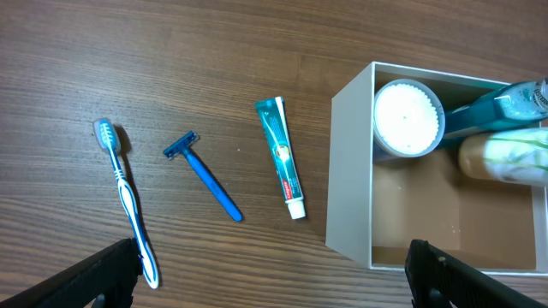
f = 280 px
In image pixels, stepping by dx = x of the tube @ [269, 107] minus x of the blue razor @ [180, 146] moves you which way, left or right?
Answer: Right.
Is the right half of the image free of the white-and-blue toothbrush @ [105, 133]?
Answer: Yes.
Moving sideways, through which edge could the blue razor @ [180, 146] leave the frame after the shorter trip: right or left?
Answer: Left.
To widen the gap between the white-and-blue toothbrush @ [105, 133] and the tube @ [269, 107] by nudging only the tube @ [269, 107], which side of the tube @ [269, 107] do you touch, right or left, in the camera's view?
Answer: Left.
